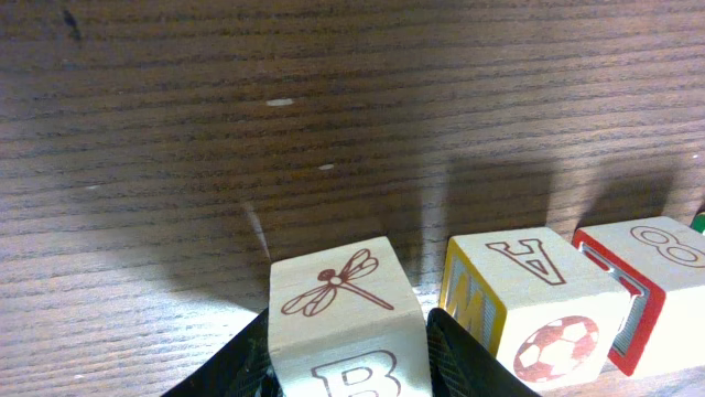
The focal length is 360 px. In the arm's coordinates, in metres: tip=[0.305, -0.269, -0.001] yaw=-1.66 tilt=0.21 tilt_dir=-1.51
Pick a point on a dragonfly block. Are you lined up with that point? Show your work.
Dragonfly block: pixel (348, 347)
Where the gripper would land: (352, 326)
Offset right in the picture ≈ -0.005 m
Offset up in the picture ≈ 0.015 m, ignoring height (the point only appears below the landing spot because of the viewpoint)
Picture right, in the arm's axes = (cos(yaw), sin(yaw)) = (cos(-1.66), sin(-1.66)) = (-0.089, -0.996)
Picture up, in the arm's axes = (-sin(yaw), cos(yaw)) = (0.996, -0.089)
Move = offset right × picture right + offset up × picture up = -0.005 × (-0.089, -0.996) + 0.015 × (0.996, -0.089) = (0.015, 0.004) m
New position = tip + move = (0.305, -0.269) + (0.015, 0.004) = (0.320, -0.265) m
Length of the move = √(0.015² + 0.004²) = 0.016 m
Lined up (within 0.02 m)? 0.016 < 0.02, so yes
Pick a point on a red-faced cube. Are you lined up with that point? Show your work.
Red-faced cube: pixel (647, 251)
Where the gripper would land: (352, 326)
Offset right in the picture ≈ 0.077 m
Offset up in the picture ≈ 0.020 m
Picture right, in the arm's axes = (cos(yaw), sin(yaw)) = (cos(-1.66), sin(-1.66)) = (-0.089, -0.996)
Picture up, in the arm's axes = (-sin(yaw), cos(yaw)) = (0.996, -0.089)
Move = offset right × picture right + offset up × picture up = 0.077 × (-0.089, -0.996) + 0.020 × (0.996, -0.089) = (0.013, -0.078) m
New position = tip + move = (0.305, -0.269) + (0.013, -0.078) = (0.318, -0.347) m
Length of the move = √(0.013² + (-0.078)²) = 0.079 m
Lined up (within 0.02 m)? 0.079 ≥ 0.02, so no
